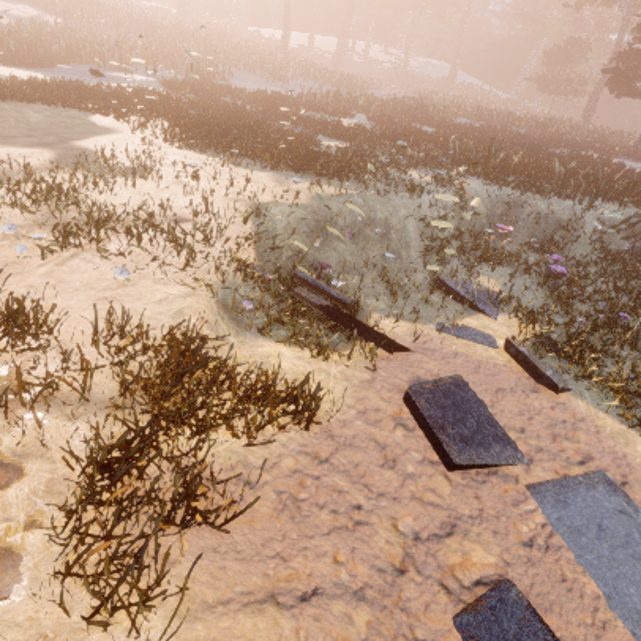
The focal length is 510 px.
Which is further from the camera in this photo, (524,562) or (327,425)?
(327,425)

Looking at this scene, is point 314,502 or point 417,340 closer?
point 314,502

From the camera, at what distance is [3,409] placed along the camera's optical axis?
15.7 feet

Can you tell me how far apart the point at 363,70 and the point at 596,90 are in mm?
34015

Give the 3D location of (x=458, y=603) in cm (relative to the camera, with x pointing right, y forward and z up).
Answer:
(113, 424, -231)

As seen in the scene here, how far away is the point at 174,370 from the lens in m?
5.77

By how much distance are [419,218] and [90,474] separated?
912 centimetres

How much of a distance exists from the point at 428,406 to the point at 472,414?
23.9 inches

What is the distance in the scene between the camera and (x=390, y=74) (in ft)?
224

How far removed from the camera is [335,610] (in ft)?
12.4

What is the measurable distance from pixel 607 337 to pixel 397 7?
75969 millimetres

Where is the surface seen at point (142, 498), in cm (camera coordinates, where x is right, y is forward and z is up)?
(-145, 420, -144)

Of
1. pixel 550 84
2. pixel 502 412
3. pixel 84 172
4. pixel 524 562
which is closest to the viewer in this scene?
pixel 524 562

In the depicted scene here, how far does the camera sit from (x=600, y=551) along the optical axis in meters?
4.89

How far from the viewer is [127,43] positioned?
31.6 meters

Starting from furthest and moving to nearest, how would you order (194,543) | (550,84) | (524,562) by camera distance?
(550,84), (524,562), (194,543)

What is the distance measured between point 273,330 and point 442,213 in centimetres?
721

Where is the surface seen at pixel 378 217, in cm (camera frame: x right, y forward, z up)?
(122, 1069, 222)

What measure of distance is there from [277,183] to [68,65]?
65.7 feet

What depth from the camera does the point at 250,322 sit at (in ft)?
24.3

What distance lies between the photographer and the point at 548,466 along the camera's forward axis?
588 centimetres

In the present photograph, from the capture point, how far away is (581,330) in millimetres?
9011

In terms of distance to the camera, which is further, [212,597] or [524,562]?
[524,562]
